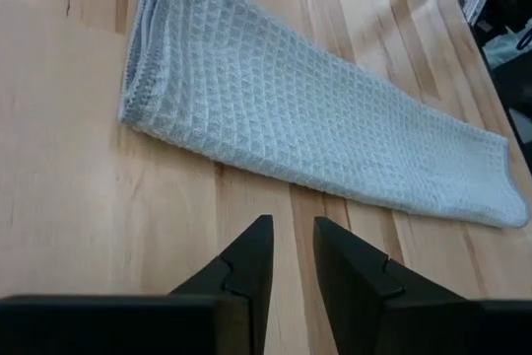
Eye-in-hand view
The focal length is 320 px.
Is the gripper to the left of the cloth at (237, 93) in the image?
Nope
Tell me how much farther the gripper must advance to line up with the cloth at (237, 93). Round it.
8 cm.
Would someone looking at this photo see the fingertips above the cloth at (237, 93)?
Nope.
